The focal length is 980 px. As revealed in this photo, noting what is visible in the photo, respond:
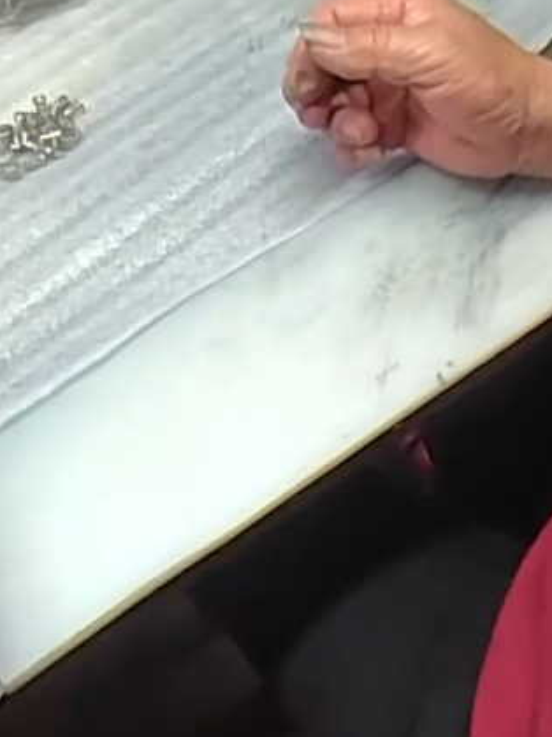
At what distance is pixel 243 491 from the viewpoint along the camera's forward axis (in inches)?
14.34

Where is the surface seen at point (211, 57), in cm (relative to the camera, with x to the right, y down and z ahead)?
(-3.2, -15.5, 47.9)

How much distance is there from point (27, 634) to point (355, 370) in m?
0.148

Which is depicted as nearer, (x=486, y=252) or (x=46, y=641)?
(x=46, y=641)

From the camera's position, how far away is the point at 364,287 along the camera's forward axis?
0.401 meters

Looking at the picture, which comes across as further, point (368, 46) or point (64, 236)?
point (64, 236)

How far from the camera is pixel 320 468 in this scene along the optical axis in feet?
1.204

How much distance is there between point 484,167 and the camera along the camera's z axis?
392mm

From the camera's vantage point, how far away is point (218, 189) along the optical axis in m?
0.436

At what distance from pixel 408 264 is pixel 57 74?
0.209 metres

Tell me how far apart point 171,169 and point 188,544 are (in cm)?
17.5

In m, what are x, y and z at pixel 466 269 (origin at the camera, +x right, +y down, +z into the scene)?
(0.079, -0.040, 0.400)

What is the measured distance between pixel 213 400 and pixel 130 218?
0.100 meters

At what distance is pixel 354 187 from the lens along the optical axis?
1.400 feet

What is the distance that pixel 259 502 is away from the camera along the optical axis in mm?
363

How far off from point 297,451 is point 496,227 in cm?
12.9

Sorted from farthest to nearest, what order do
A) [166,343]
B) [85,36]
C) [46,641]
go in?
[85,36], [166,343], [46,641]

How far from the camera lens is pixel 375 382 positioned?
0.380 m

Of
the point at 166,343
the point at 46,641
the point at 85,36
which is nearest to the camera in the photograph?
the point at 46,641

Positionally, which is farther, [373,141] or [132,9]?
[132,9]

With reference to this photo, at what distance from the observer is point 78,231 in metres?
0.433

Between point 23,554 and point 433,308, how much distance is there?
17.8 cm

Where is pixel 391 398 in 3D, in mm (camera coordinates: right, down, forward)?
(44, 11, 376)
